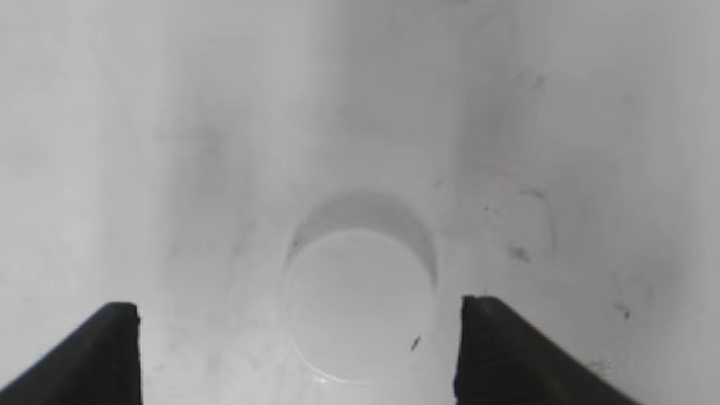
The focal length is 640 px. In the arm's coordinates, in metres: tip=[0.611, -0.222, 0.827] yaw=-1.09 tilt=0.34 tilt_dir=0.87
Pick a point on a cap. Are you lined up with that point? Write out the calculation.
Cap: at (358, 302)
Spot straight below the gripper: (319, 295)
Offset right in the picture ≈ 0.010 m
Offset up in the picture ≈ -0.002 m
Picture right, in the arm's axes = (cos(yaw), sin(yaw)) = (cos(-1.09), sin(-1.09)) = (0.462, -0.887)
Picture up, in the arm's axes = (-sin(yaw), cos(yaw)) = (0.887, 0.462)
Move = offset right × picture right + offset up × picture up = 0.010 × (0.462, -0.887) + (-0.002) × (0.887, 0.462) = (0.003, -0.010) m
New position = tip + move = (0.611, -0.222) + (0.003, -0.010) = (0.614, -0.232) m
Length of the move = √(0.003² + (-0.010)²) = 0.010 m
Lined up (within 0.02 m)? 0.010 < 0.02, so yes
